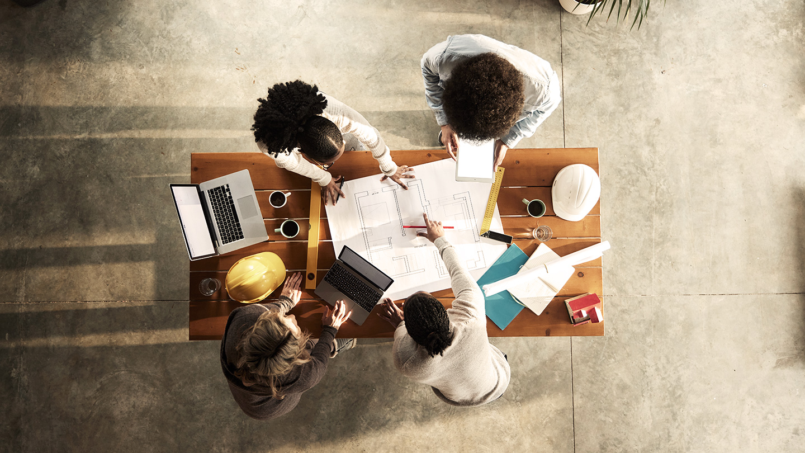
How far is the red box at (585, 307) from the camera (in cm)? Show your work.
Endpoints: (567, 311), (600, 300)
True span ~ 15.0 cm
Span in pixels = sqrt((600 - 567)**2 + (311 - 300)**2) = 35 px
Focal length ~ 380 px
Distance from the camera = focal length * true span / span in pixels = 380 * 15.0 / 35 = 162.9 cm
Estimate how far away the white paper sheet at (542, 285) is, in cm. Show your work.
Endpoints: (559, 255), (521, 302)
True span ~ 26.4 cm
Span in pixels = sqrt((559 - 521)**2 + (302 - 255)**2) = 60 px
Distance from the camera = focal length * true span / span in pixels = 380 * 26.4 / 60 = 167.2 cm
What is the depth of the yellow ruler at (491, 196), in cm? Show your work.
Endpoints: (501, 166), (484, 233)
True span ~ 31.0 cm
Span in pixels = sqrt((501 - 484)**2 + (233 - 166)**2) = 69 px
Distance from the camera = focal length * true span / span in pixels = 380 * 31.0 / 69 = 170.7 cm
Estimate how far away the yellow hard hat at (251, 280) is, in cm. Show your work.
Endpoints: (225, 277), (285, 277)
True span ~ 24.8 cm
Span in pixels = 285 - 225 = 60 px
Distance from the camera = focal length * true span / span in pixels = 380 * 24.8 / 60 = 157.1 cm
